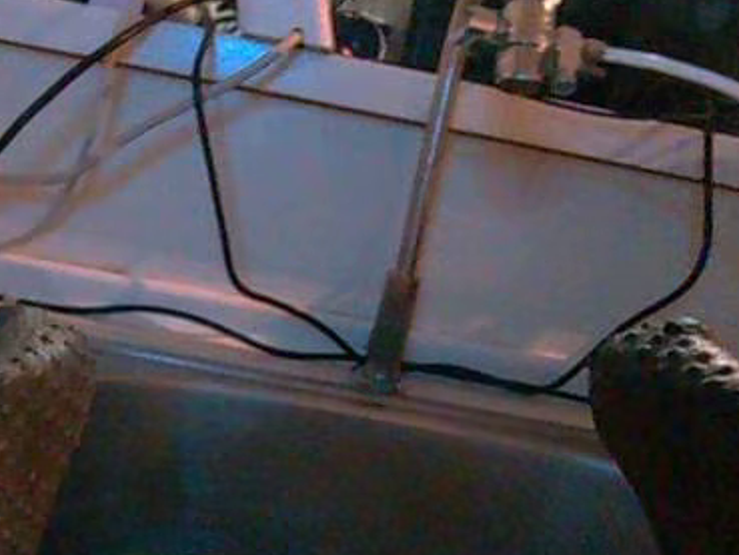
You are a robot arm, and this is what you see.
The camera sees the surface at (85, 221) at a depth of 24.5 inches.
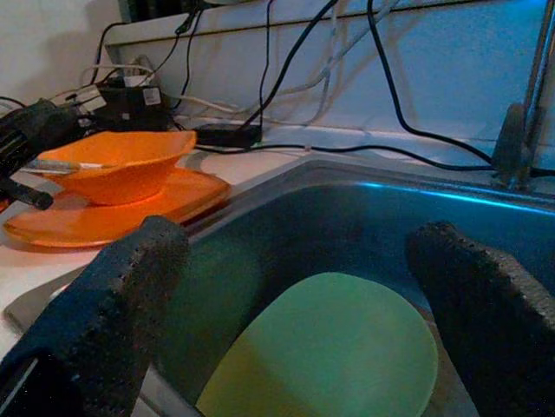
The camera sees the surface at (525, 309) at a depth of 2.4 inches.
